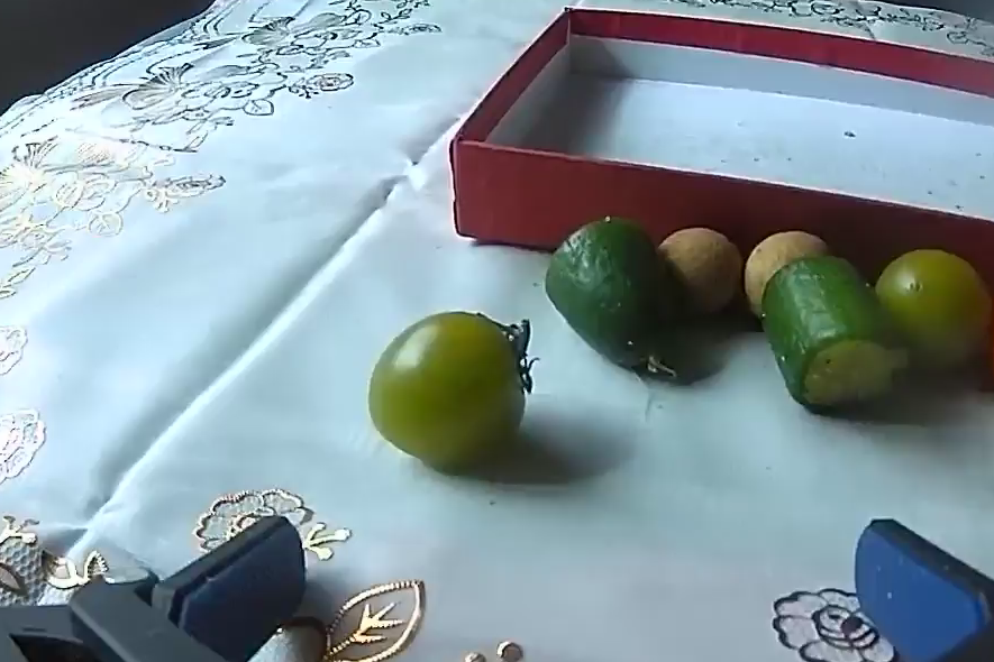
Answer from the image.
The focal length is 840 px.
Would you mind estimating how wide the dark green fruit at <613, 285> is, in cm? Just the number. 3.7
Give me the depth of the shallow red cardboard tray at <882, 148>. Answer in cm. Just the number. 34.4
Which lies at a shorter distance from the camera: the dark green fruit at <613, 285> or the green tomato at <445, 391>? green tomato
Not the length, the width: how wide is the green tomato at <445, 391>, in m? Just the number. 0.033
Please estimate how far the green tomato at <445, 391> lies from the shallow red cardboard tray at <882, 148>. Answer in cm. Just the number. 25.3
